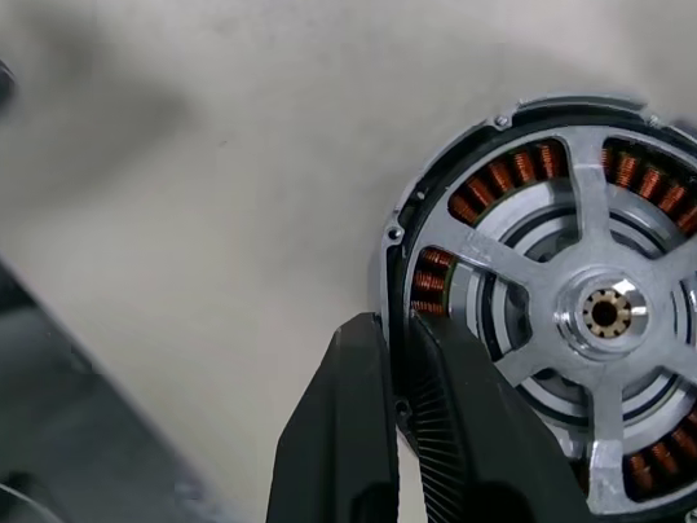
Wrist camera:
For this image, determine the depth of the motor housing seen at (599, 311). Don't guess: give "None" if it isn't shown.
9.3 cm
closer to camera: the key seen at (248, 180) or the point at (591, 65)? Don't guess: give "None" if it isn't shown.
None
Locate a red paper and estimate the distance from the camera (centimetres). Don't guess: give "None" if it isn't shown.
None
